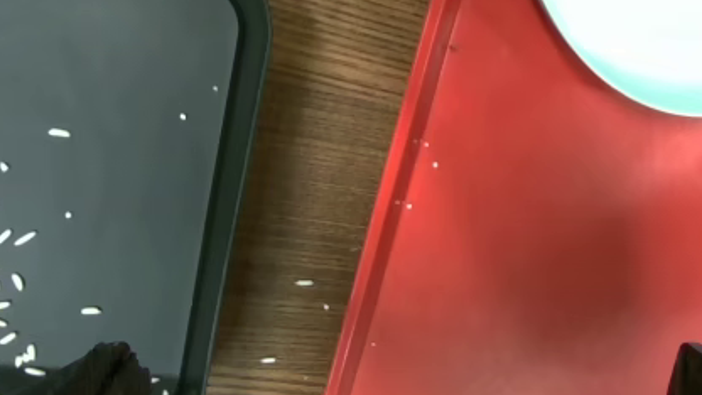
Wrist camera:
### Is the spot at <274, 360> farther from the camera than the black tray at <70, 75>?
Yes

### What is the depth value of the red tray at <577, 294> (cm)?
I'd say 24.4 cm.

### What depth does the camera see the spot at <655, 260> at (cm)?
24.6 cm from the camera.

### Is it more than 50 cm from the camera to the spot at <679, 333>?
No

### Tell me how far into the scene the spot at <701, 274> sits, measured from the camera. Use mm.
Roughly 252 mm from the viewpoint.

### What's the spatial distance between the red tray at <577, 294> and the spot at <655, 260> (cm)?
~4.2 cm

